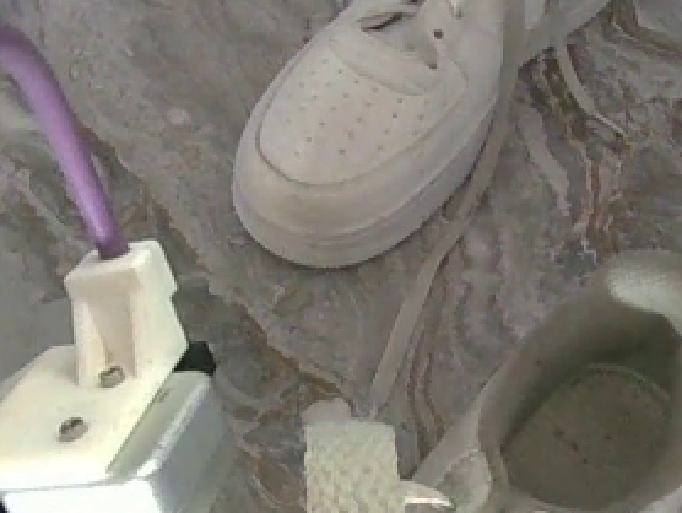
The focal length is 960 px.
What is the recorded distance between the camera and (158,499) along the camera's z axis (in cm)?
20.7

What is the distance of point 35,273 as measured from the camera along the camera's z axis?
423 mm

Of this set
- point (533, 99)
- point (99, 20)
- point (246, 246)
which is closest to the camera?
point (246, 246)

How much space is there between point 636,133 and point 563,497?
21.0 cm

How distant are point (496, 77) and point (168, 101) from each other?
0.538 ft

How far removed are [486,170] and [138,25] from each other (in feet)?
0.676

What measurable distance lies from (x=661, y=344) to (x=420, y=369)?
118 millimetres

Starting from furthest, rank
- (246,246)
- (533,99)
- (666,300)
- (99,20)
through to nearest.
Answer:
(99,20)
(533,99)
(246,246)
(666,300)

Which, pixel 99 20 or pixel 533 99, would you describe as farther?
pixel 99 20

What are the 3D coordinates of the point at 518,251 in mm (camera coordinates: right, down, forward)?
(80, -2, 428)

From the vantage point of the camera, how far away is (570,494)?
0.336 meters

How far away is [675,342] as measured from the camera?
0.297 metres

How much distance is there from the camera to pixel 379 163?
394 millimetres

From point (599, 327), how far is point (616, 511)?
0.062 metres

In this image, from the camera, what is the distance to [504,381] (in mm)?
294

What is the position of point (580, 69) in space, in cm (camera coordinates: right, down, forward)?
(12.5, -9.7, 49.4)

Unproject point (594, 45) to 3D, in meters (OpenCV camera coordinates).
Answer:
(0.136, -0.112, 0.505)

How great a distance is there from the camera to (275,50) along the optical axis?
1.649ft

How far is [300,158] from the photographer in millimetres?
391

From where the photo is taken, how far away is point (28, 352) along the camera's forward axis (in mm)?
401

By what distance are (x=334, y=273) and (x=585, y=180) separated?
0.130 metres

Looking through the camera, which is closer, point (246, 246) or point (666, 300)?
point (666, 300)
